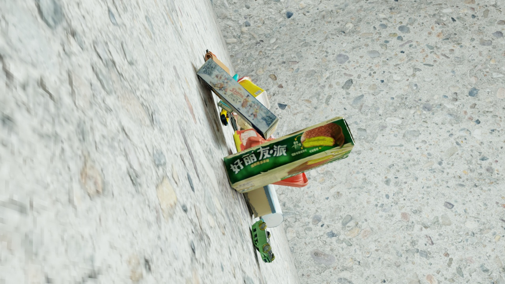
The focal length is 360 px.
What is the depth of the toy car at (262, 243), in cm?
72.9
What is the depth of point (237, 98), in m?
0.752
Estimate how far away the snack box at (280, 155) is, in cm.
70.7
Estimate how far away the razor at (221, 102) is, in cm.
94.2
